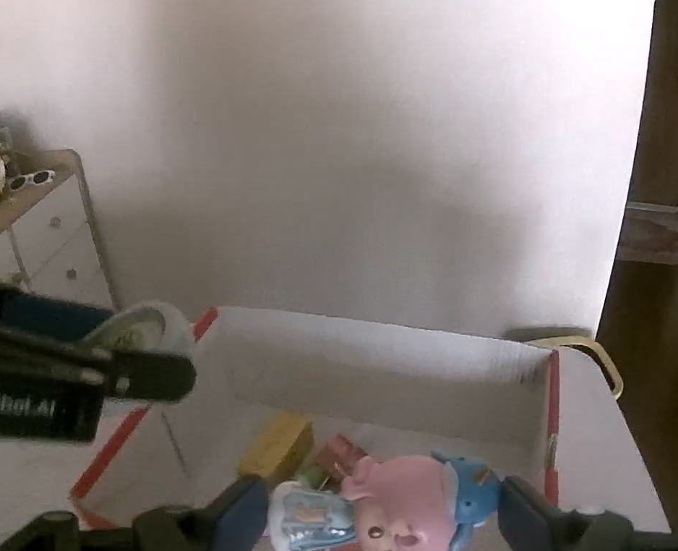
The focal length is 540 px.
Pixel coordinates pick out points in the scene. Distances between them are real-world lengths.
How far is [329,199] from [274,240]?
166 millimetres

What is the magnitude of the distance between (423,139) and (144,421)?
0.892 metres

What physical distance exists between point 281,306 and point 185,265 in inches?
10.36

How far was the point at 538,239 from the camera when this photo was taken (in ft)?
3.821

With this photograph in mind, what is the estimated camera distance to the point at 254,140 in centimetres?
112.0

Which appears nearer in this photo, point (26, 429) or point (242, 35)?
point (26, 429)

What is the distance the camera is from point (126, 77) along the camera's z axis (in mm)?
1063

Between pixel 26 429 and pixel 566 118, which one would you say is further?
pixel 566 118

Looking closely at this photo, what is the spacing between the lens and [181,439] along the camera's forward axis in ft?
1.244

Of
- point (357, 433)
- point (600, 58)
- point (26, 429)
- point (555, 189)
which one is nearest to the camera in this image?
point (26, 429)

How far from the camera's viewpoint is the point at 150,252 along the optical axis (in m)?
1.286

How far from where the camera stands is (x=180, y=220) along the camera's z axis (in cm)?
123.6

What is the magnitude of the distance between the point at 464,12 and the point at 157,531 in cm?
105.3

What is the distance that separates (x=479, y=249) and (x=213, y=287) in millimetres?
649

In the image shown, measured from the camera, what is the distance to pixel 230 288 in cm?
132.1

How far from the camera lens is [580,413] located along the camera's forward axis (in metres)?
0.430

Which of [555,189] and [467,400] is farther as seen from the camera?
[555,189]

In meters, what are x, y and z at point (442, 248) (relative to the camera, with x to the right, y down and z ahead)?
(0.234, -0.064, 1.209)

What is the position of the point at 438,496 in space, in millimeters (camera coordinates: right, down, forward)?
(26, 57, 131)

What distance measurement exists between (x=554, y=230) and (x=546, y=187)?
0.107 m

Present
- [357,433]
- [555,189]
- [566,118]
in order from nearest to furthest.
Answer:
[357,433], [566,118], [555,189]

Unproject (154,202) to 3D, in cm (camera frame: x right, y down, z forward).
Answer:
(-43.4, -18.0, 121.4)

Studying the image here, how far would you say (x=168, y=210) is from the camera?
122.3cm
